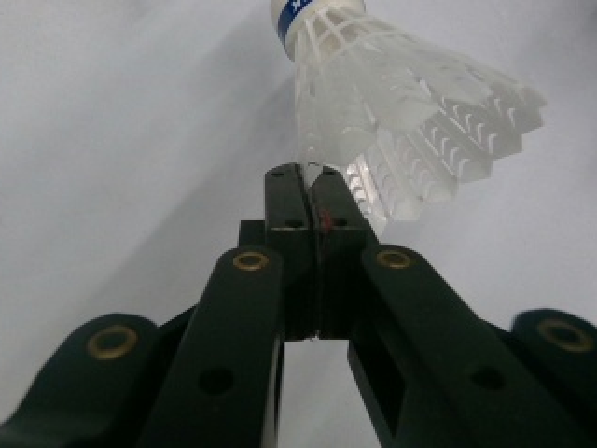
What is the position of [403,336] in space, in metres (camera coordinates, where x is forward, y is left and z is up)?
(0.062, -0.016, -0.017)

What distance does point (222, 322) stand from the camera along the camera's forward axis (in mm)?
63

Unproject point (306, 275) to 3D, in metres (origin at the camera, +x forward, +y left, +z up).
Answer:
(0.087, -0.002, -0.011)

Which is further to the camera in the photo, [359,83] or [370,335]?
[359,83]

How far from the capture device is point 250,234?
9.8 centimetres

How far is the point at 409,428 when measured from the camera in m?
0.064

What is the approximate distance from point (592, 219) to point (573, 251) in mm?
23

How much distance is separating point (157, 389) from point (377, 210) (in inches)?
4.50

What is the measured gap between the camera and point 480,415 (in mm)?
48

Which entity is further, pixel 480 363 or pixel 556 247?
pixel 556 247

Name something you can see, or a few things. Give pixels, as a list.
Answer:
- shuttlecock (390, 112)

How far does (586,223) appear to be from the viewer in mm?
233

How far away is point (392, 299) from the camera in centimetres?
6.8

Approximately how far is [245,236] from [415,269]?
41 millimetres

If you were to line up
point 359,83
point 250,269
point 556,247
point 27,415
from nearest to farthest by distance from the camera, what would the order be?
point 27,415 < point 250,269 < point 359,83 < point 556,247

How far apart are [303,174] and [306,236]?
42 mm

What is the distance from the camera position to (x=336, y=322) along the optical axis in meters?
0.091

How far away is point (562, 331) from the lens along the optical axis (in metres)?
0.065
